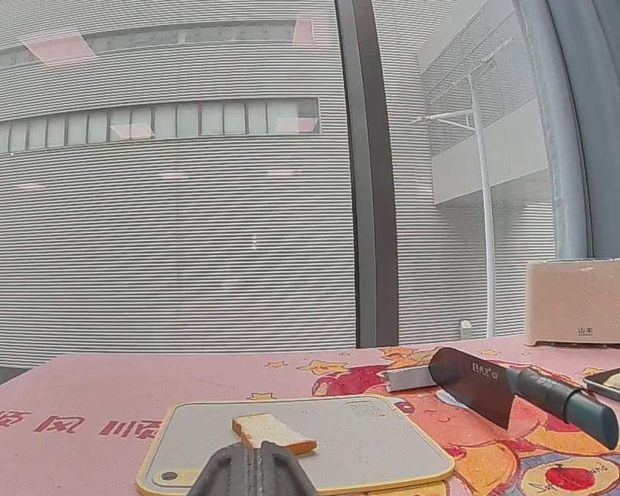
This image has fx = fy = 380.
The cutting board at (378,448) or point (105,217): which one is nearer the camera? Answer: The cutting board at (378,448).
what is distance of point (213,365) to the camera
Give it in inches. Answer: Roughly 24.0 in.
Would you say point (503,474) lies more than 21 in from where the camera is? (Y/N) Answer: N.
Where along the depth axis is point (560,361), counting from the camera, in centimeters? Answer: Roughly 58.0 cm.
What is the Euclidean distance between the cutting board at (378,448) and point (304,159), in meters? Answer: Roughly 0.970 m.
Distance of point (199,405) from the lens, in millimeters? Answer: Roughly 424 mm.
